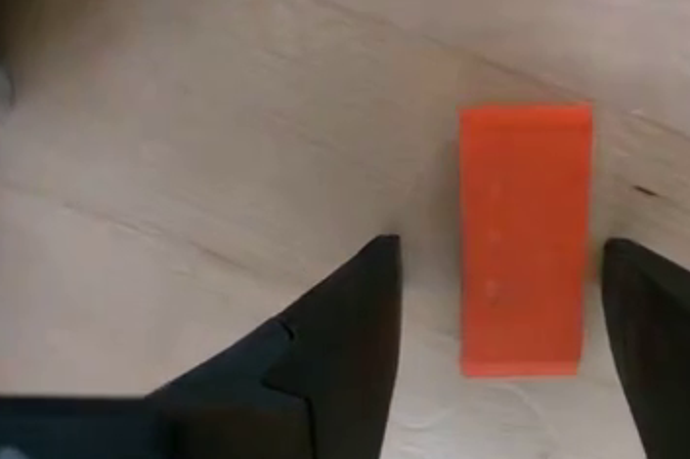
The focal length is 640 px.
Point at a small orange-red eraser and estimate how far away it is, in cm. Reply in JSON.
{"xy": [526, 141], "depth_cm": 9.9}
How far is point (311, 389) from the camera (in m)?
0.06
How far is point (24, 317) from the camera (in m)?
0.11
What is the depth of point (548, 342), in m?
0.11
